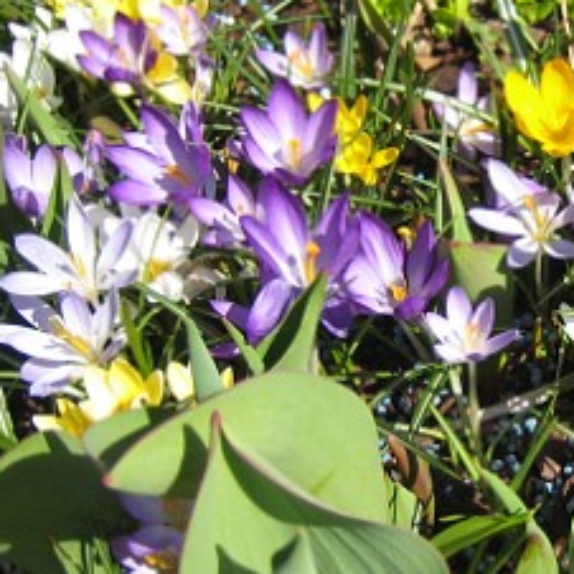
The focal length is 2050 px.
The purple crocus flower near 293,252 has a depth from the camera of 71.5 cm.
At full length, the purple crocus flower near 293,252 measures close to 5.6 cm.
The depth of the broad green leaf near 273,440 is 61.2 cm.
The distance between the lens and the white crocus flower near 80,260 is 73.5 cm.
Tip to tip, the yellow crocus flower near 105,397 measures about 4.6 cm.
